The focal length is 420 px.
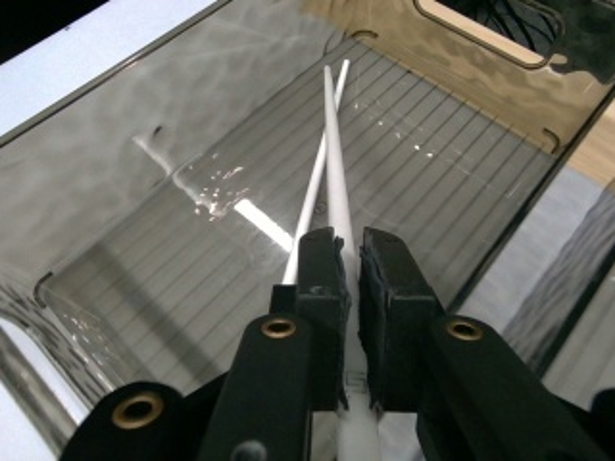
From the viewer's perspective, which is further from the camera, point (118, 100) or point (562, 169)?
point (562, 169)

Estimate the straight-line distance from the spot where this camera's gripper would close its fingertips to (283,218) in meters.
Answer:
0.107

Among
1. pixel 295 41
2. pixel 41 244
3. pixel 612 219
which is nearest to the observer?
pixel 612 219

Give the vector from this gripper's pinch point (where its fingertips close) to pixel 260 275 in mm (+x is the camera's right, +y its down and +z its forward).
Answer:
(-31, 15, 91)

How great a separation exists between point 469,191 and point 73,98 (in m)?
0.190

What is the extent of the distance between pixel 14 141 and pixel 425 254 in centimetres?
18.0

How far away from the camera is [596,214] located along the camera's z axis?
0.203 metres

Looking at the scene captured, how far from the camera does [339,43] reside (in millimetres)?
276

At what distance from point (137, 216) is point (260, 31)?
11.6 cm

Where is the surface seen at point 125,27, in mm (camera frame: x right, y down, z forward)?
(-126, -140, 287)

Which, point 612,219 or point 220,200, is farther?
point 220,200

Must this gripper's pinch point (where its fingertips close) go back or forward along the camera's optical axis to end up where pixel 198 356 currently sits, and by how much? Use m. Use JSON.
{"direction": "forward", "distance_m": 0.075}

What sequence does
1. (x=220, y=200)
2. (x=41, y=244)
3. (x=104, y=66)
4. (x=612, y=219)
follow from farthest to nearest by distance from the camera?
(x=104, y=66), (x=220, y=200), (x=41, y=244), (x=612, y=219)

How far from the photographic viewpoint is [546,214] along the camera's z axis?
216 millimetres

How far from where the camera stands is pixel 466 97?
10.07 inches

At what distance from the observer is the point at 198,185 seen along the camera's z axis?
0.740ft

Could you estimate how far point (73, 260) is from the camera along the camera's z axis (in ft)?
0.682

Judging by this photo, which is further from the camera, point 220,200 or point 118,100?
point 220,200

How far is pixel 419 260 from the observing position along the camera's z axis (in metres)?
0.206

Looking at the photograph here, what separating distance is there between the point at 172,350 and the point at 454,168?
173 mm

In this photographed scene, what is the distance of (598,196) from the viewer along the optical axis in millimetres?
220

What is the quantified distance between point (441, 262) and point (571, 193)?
0.275ft

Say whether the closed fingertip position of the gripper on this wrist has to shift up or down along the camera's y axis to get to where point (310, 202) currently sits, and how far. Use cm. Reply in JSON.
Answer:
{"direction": "up", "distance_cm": 2.1}

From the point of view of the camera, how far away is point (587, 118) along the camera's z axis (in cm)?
21.7

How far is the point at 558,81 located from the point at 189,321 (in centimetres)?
22.3

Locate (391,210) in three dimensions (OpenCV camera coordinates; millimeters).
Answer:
(44, -10, 219)

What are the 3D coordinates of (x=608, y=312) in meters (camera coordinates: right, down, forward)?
(0.139, 0.038, 0.193)
